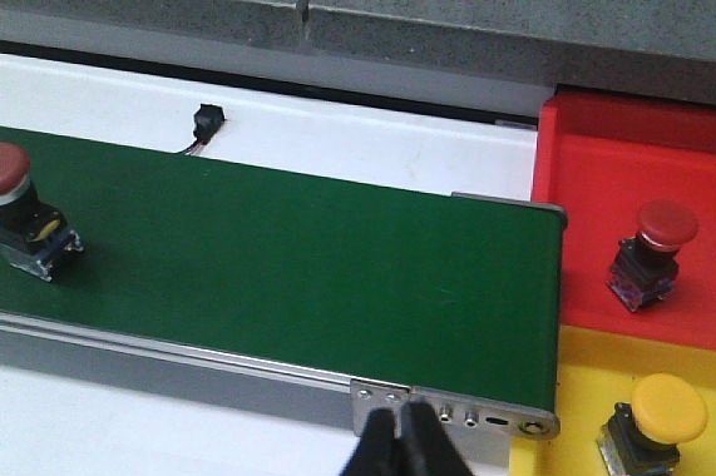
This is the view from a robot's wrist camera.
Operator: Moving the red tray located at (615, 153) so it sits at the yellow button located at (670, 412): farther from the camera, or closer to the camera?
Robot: closer
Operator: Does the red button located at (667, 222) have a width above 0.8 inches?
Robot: yes
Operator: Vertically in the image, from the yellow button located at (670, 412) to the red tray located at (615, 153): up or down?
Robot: up
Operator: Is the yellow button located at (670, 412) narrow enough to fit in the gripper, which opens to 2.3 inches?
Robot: yes
